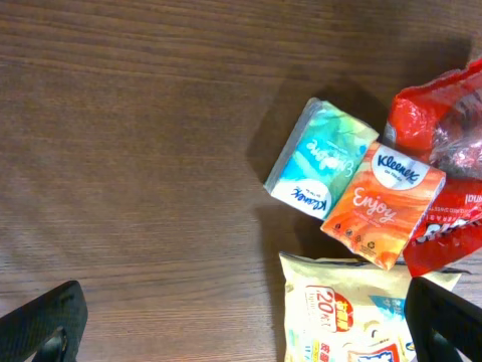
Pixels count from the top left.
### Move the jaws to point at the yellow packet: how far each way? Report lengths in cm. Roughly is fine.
right 7 and down 13

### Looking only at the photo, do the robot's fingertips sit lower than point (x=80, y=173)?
yep

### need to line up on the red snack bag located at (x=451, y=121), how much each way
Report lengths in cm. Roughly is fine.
right 14 and up 1

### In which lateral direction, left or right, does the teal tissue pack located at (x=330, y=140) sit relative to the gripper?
right

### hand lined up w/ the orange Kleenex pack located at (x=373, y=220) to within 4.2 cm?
nope

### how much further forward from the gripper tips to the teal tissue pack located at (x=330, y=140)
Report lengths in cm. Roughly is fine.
14

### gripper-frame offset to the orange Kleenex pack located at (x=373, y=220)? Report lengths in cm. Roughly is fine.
right 8, down 5 and forward 11

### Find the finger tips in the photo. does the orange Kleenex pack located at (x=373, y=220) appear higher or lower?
higher

